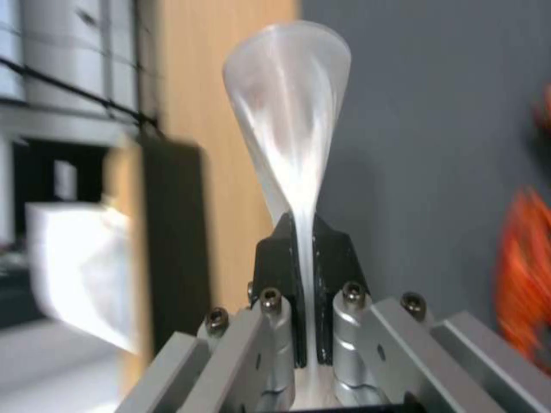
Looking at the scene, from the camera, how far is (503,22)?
14.6cm

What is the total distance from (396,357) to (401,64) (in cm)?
16.0

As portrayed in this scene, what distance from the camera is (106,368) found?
0.372 metres

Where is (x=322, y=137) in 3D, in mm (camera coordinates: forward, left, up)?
(140, -24, 26)

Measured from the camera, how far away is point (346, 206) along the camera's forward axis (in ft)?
0.722

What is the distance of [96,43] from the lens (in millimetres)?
2048

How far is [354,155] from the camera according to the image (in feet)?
0.701

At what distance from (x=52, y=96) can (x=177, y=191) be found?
6.809ft

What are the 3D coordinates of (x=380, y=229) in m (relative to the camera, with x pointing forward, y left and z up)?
(0.200, -0.077, -0.011)

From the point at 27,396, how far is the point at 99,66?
2228 mm

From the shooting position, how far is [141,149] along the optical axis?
0.286m

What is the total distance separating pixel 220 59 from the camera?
339mm

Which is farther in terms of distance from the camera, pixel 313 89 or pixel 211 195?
pixel 211 195

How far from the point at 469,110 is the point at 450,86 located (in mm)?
16

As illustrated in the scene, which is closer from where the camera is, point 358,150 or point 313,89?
point 313,89

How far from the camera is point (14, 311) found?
33.8cm

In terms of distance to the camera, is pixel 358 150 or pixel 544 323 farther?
pixel 358 150

